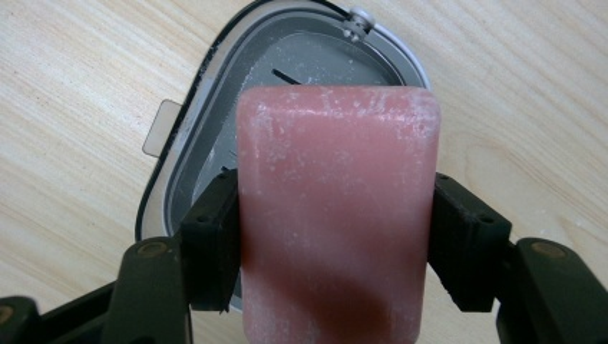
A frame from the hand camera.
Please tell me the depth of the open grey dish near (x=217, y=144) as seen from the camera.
~140 mm
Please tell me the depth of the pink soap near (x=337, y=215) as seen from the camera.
~79 mm
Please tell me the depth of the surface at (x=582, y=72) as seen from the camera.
~155 mm
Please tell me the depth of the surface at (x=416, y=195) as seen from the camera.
~77 mm
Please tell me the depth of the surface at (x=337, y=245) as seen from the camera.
~80 mm
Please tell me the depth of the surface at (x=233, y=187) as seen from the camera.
~89 mm
